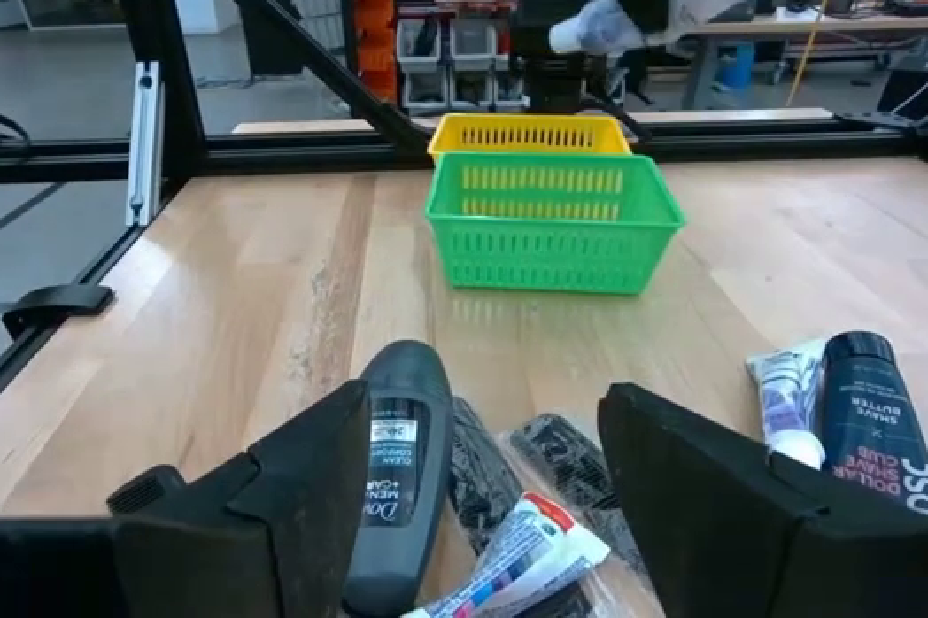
How far left or right should I steer the arm to line up with the black can at (x=868, y=424)?
176mm right
How much reach is still needed along the approach axis to get level with the black can at (x=868, y=424)?
117mm
up or down, gripper frame, gripper line to the black can at (x=868, y=424), how far
77mm down
